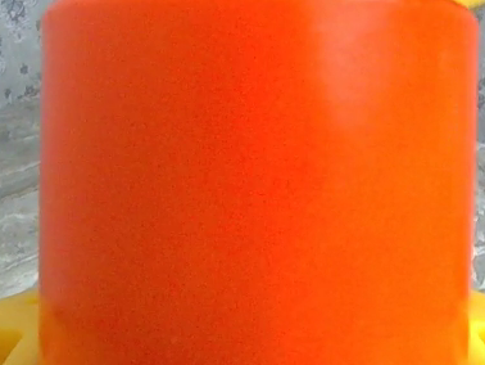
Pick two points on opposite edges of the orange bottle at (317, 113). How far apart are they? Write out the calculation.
Physical size ≈ 4.7 cm
Endpoints: (42, 113), (474, 113)
Size in pixels = 474 − 42 = 432 px
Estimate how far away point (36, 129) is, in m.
0.510
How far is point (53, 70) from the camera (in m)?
0.055
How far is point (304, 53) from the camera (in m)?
0.044
